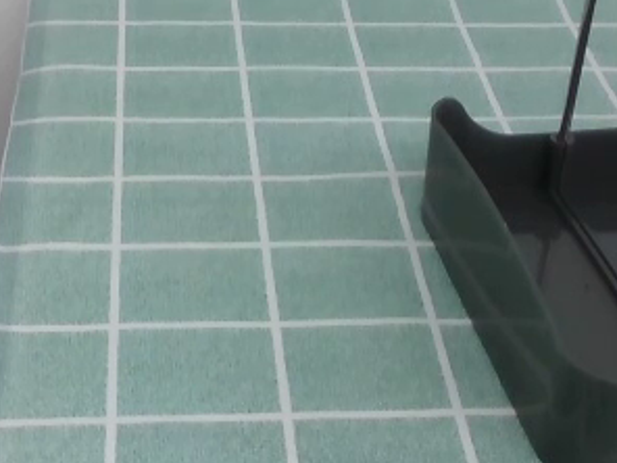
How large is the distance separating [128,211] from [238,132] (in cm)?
7.0

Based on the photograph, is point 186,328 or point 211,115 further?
point 211,115

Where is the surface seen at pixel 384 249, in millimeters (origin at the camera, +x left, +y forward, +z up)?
(-27, 440, -6)

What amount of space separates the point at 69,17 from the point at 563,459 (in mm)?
331

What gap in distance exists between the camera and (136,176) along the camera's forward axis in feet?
1.550

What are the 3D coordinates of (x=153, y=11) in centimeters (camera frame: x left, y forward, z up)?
(7.2, 58.8, 10.1)

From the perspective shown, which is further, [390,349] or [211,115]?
[211,115]

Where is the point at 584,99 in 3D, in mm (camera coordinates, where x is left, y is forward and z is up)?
(-115, 536, 55)

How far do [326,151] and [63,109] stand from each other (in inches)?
4.28

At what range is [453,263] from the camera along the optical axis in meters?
0.430

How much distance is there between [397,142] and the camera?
50.1 cm

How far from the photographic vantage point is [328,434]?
361 mm

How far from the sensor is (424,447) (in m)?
0.358

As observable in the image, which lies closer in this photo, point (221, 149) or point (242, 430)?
point (242, 430)

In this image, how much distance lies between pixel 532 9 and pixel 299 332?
0.269 meters

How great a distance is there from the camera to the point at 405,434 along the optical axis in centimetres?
36.2

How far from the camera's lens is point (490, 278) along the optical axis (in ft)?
1.340

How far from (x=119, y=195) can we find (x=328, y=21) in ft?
0.552

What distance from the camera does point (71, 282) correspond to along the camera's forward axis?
0.416 metres

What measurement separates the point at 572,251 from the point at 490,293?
0.061m

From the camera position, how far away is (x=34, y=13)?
583 mm
